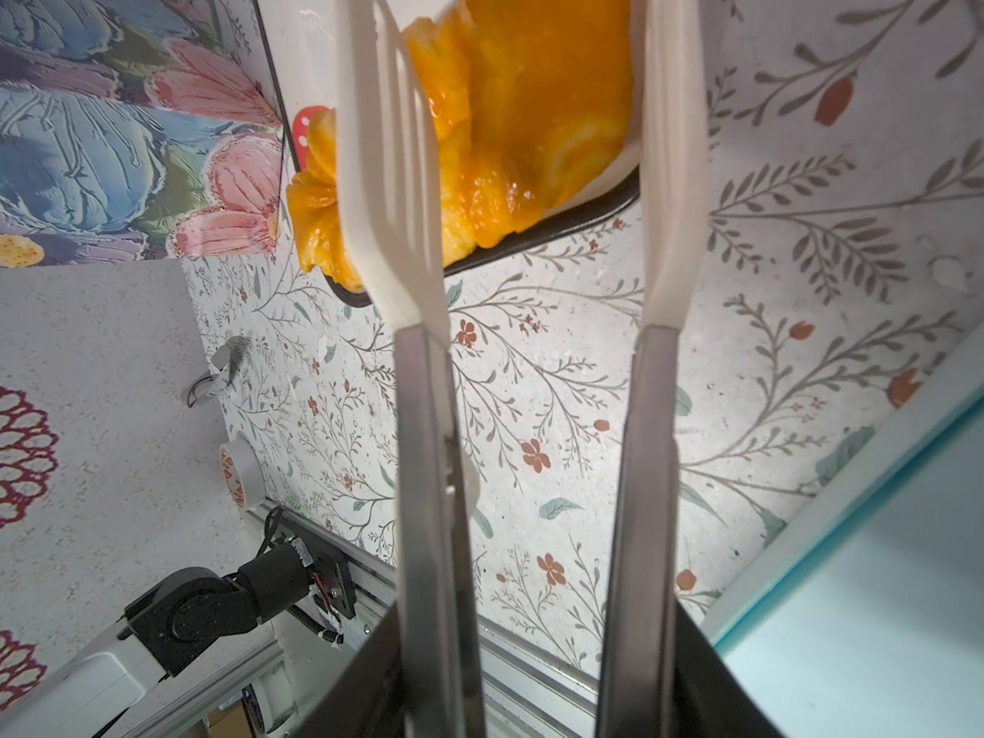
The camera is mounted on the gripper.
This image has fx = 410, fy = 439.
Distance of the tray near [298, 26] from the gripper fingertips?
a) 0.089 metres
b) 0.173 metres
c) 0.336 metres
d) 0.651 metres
c
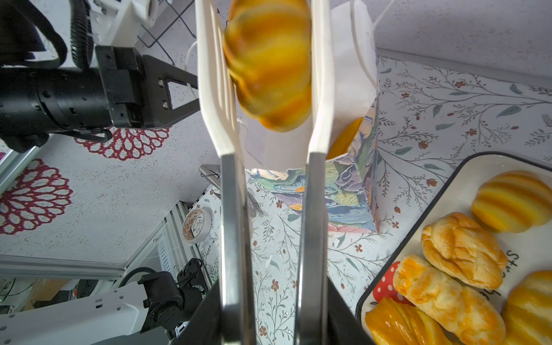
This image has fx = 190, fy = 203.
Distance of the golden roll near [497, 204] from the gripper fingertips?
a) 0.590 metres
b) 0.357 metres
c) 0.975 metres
b
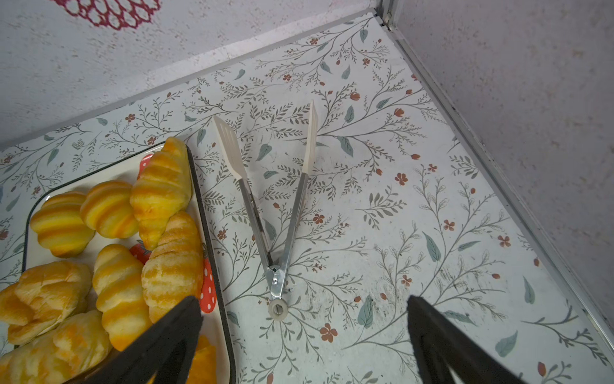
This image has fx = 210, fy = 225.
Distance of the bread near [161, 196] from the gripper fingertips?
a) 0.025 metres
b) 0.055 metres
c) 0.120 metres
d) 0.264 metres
d
